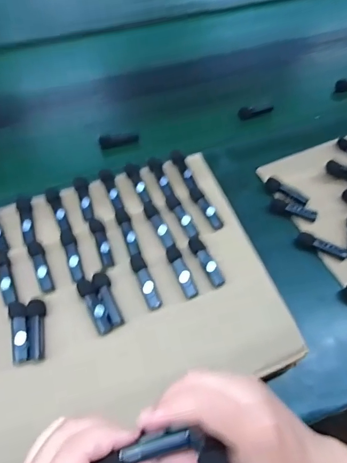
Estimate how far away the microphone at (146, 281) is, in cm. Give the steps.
Edges: (133, 254), (157, 309)
True size parallel to the image plane ≈ 6.8 cm
Size in the image = √((157 − 133)² + (309 − 254)²) = 60 px
Focal length ≈ 390 px
Depth = focal length × true size / size in the image = 390 × 6.8 / 60 = 44.2 cm
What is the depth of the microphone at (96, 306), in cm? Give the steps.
Edges: (81, 279), (107, 333)
True size parallel to the image plane ≈ 6.6 cm
Size in the image = √((107 − 81)² + (333 − 279)²) = 60 px
Depth = focal length × true size / size in the image = 390 × 6.6 / 60 = 42.9 cm
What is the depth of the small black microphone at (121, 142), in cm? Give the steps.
Edges: (98, 143), (139, 139)
True size parallel to the image plane ≈ 6.7 cm
Size in the image = √((139 − 98)² + (143 − 139)²) = 41 px
Depth = focal length × true size / size in the image = 390 × 6.7 / 41 = 63.7 cm
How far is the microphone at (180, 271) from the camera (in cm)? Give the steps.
Edges: (169, 246), (193, 297)
True size parallel to the image plane ≈ 6.6 cm
Size in the image = √((193 − 169)² + (297 − 246)²) = 56 px
Depth = focal length × true size / size in the image = 390 × 6.6 / 56 = 46.0 cm
